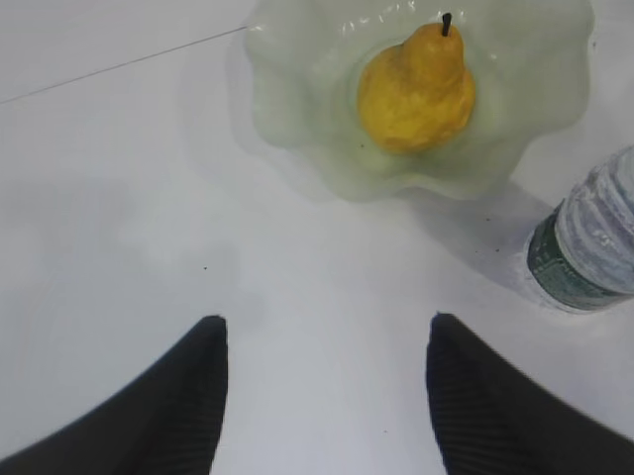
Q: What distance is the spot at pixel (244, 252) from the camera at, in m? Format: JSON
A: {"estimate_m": 0.340}
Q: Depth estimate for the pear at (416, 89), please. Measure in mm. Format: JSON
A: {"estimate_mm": 284}
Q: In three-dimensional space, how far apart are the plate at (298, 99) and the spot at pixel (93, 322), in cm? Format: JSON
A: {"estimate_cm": 21.2}
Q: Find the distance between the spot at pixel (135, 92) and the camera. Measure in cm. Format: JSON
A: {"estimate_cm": 39.8}
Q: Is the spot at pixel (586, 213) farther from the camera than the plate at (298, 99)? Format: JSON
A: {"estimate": false}
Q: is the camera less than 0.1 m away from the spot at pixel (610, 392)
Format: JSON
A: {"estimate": false}
